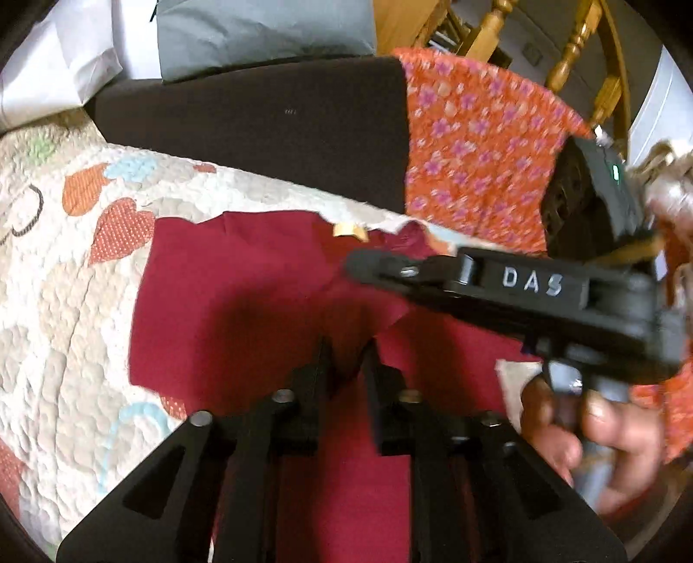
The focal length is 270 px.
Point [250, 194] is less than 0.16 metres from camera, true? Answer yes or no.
no
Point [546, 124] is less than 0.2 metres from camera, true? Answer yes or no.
no
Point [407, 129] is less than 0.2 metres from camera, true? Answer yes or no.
no
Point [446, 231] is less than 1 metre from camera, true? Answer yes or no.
yes
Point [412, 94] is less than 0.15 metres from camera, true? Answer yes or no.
no
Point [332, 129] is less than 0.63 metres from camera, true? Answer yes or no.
yes
